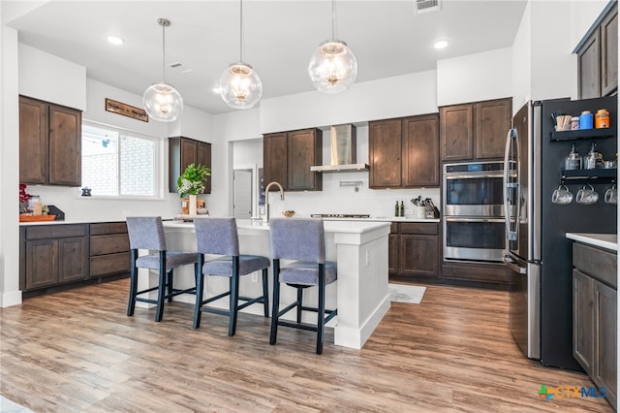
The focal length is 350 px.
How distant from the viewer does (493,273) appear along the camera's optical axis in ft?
14.5

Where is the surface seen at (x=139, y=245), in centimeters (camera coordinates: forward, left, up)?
(337, 165, -38)

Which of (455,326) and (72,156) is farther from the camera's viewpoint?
(72,156)

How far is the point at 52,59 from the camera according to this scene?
452cm

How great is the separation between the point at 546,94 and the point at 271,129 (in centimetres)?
418

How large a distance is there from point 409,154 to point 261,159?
3856 mm

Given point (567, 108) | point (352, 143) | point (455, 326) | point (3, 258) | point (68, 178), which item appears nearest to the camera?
point (567, 108)

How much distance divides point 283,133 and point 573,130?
4.60m

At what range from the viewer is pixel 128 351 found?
2.57 meters

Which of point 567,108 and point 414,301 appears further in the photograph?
point 414,301

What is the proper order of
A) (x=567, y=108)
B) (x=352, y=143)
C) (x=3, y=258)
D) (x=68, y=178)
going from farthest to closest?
(x=352, y=143) > (x=68, y=178) > (x=3, y=258) > (x=567, y=108)

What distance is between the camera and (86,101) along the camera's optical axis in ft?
17.2

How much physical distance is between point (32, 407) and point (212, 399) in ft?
3.10

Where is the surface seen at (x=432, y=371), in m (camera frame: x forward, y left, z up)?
(2.23, -0.79, -1.06)

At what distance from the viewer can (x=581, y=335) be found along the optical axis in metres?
2.10

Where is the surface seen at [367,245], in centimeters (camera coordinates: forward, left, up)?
(285, -47, -32)

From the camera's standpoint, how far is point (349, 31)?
156 inches

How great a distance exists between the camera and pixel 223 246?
9.53 feet

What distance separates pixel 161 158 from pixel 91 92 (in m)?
1.56

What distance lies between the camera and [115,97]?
5.71 m

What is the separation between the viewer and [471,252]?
452 centimetres

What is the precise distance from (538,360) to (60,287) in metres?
5.20
